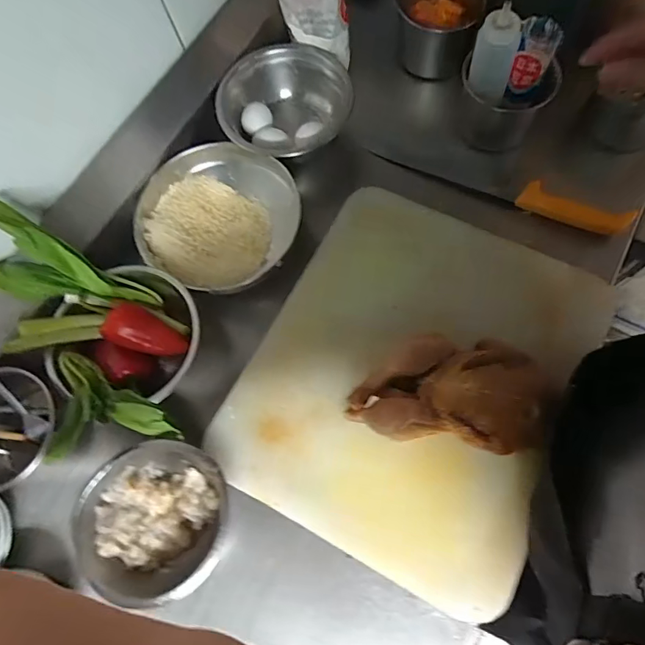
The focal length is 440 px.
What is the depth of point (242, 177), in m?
0.541
